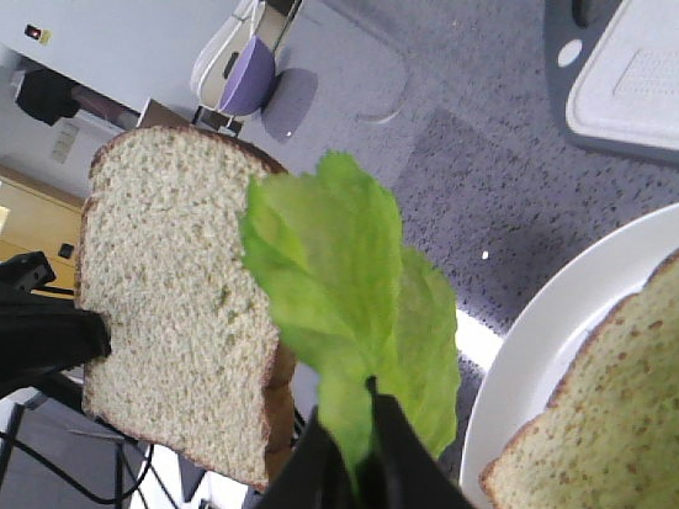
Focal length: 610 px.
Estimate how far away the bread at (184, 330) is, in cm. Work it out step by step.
Actual size ≈ 13.9 cm
Opposite edges: (172, 128), (193, 459)
Size in pixels = sqrt((193 - 172)^2 + (459 - 128)^2) = 332 px
Distance from the camera = focal length * actual size / size in pixels = 610 * 13.9 / 332 = 25.5 cm
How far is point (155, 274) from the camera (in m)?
0.257
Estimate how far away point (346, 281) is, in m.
0.115
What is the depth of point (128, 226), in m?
0.259
